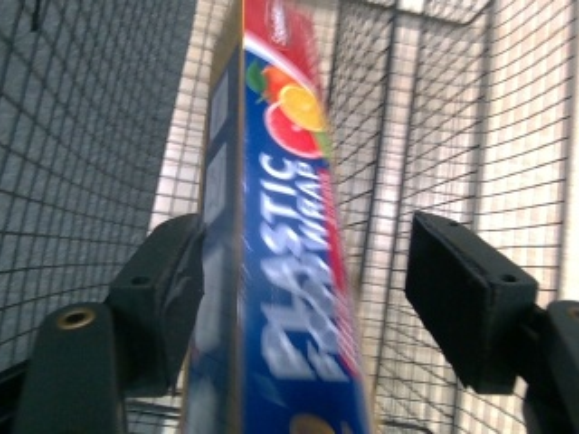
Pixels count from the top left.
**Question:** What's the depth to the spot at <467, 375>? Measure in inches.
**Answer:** 3in.

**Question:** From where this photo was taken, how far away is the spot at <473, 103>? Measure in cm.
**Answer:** 36cm.

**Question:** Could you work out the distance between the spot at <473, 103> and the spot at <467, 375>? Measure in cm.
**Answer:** 33cm.

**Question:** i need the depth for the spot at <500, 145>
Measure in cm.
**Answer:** 36cm.

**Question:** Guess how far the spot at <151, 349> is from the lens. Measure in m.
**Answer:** 0.07m.

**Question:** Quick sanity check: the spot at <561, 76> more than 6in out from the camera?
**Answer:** Yep.

